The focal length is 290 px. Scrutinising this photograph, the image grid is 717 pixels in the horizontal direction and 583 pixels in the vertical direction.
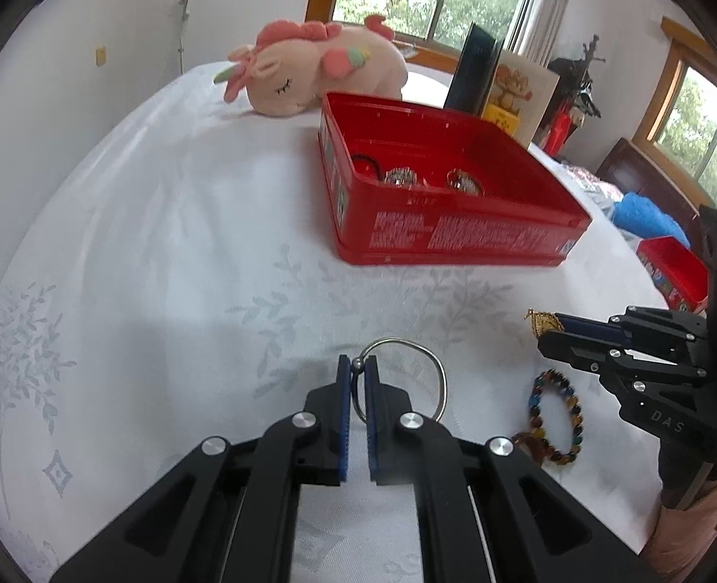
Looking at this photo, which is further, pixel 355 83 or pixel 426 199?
pixel 355 83

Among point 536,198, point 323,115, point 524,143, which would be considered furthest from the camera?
point 524,143

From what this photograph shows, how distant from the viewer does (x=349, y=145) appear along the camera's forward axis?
0.33 metres

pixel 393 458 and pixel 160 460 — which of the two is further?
pixel 160 460

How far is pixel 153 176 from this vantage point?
0.24 meters

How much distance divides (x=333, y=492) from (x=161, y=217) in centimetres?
24.8

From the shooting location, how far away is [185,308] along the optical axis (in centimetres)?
16.2

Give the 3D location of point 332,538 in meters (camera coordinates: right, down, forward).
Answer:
(-0.012, 0.117, 0.100)

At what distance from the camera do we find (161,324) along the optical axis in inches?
6.01

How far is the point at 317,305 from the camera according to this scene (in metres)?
0.18

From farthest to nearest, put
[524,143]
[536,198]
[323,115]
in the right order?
[524,143] → [536,198] → [323,115]

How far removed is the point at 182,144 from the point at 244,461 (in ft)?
1.26

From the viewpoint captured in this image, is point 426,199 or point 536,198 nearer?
point 426,199

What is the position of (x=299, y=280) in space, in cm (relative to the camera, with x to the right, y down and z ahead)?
(-3.9, -0.7, 19.1)

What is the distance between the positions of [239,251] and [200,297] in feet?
0.15

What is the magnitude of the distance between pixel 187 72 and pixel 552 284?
112.2 cm

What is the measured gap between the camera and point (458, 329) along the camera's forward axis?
0.615 feet

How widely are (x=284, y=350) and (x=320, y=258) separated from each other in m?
0.07

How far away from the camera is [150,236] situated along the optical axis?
0.19 meters

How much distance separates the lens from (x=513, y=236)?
0.21 metres

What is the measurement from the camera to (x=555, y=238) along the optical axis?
0.726 ft

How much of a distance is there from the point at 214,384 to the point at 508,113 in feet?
1.81

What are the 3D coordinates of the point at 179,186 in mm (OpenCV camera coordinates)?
(-179, -106, 237)
